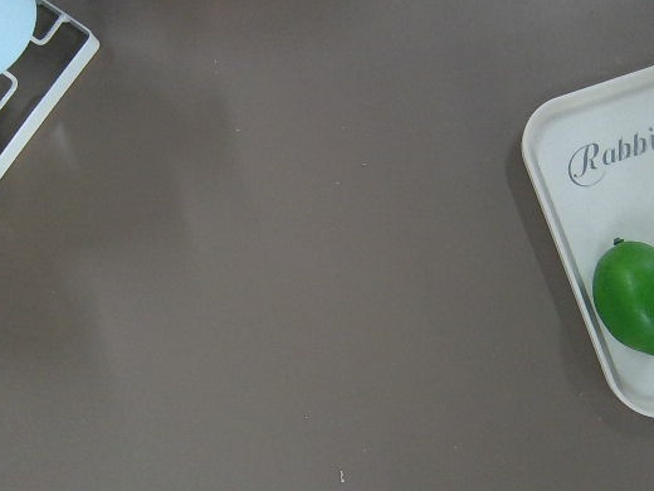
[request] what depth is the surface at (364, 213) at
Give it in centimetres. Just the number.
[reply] 39.8
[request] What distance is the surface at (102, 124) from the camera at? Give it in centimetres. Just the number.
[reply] 40.9
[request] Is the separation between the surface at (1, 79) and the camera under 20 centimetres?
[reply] No.
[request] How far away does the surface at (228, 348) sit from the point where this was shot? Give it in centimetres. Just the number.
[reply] 38.6
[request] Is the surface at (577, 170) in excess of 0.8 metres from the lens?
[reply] No.
